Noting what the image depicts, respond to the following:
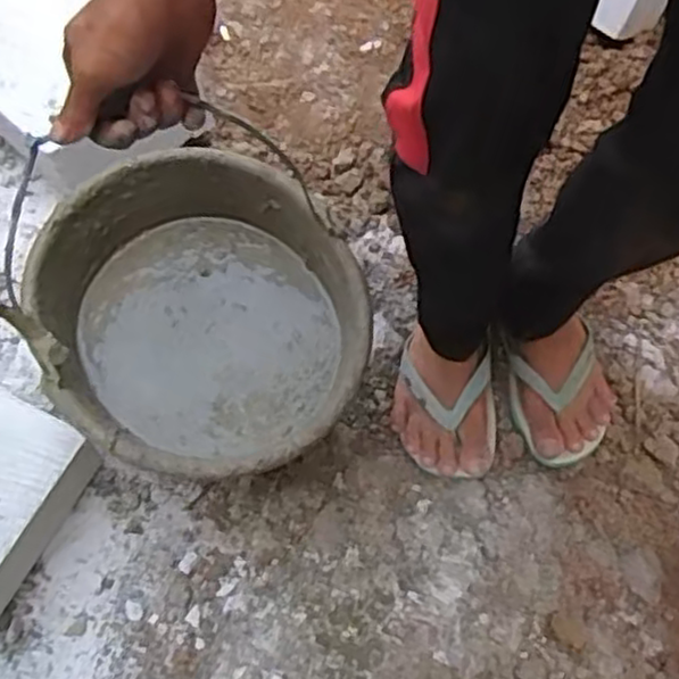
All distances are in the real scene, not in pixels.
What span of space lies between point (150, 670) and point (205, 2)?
56.3 centimetres

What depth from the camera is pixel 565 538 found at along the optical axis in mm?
795

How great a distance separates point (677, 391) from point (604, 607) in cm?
26.4

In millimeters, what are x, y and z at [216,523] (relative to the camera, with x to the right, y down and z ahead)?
(-121, 182, 792)

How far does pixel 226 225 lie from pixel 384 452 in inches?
10.86

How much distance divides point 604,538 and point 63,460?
527mm

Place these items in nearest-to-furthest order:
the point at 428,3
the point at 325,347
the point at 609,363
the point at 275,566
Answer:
the point at 428,3 < the point at 325,347 < the point at 275,566 < the point at 609,363

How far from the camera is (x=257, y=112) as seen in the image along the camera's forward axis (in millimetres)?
1041

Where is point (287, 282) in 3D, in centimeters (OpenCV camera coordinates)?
(-4.8, -5.2, 74.0)

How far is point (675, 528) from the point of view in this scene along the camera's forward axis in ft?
2.679

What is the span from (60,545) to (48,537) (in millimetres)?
14

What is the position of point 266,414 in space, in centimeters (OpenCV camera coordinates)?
(-6.1, 6.3, 67.3)

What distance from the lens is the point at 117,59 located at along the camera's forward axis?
0.475m

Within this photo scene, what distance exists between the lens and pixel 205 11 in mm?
494

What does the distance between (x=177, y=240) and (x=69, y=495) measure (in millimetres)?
270

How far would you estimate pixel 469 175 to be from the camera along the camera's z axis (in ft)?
1.609

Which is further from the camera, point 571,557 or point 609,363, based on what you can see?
point 609,363

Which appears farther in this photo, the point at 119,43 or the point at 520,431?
the point at 520,431

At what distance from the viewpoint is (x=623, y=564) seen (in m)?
0.778

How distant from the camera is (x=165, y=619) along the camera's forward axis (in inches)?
29.60

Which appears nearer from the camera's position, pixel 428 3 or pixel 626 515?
pixel 428 3

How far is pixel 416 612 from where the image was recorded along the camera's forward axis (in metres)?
0.750

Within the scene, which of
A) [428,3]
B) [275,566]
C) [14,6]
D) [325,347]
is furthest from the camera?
[14,6]
